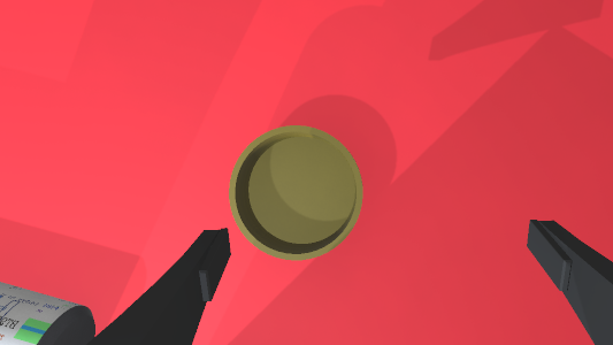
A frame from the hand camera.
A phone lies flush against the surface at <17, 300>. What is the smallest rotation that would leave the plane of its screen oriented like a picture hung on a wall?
around 13 deg
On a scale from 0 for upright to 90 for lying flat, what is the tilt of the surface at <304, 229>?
around 90 deg
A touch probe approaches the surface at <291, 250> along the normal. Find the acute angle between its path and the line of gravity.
around 85 deg
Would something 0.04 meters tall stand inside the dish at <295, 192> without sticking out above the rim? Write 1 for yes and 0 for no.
0
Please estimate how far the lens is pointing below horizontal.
around 82 deg
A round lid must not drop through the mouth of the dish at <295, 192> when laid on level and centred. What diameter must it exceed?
around 0.06 meters
